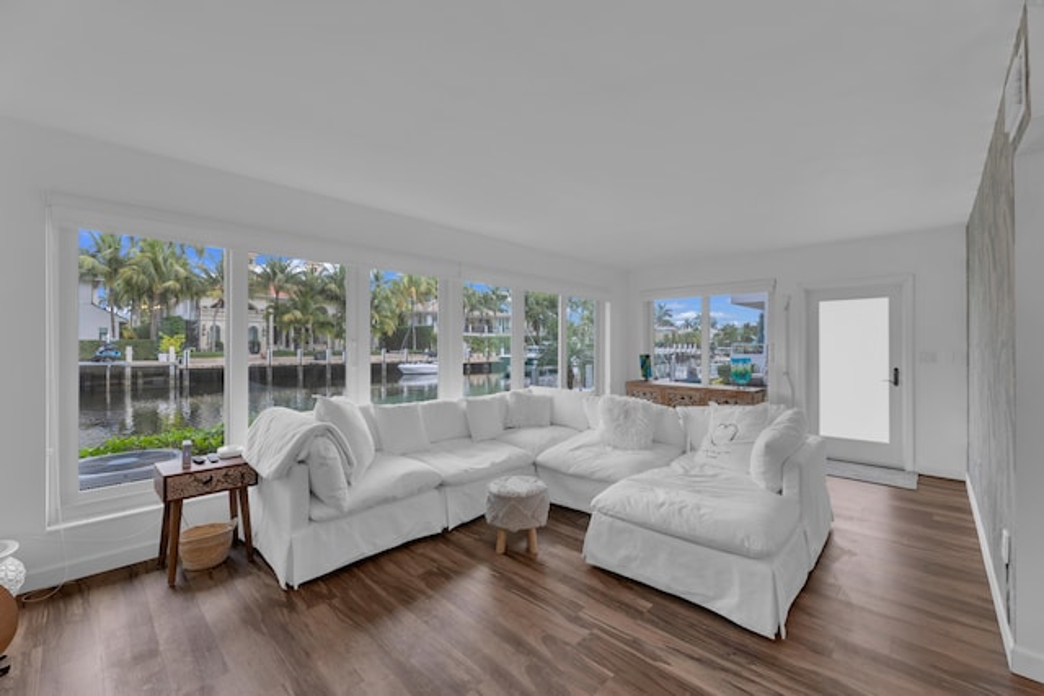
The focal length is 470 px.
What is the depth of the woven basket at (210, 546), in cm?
264.5
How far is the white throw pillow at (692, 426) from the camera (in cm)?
370.3
